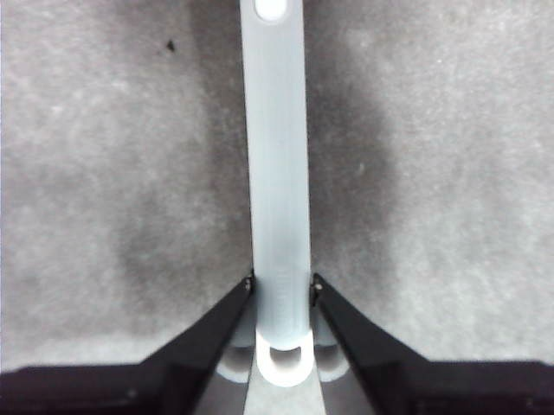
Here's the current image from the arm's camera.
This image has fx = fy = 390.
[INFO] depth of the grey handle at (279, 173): 113 millimeters
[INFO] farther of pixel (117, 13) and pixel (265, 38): Pixel (117, 13)
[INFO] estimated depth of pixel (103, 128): 133 millimeters
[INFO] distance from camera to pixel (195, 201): 135 millimeters
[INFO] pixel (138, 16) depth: 132 millimeters
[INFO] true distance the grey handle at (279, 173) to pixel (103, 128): 65 millimeters
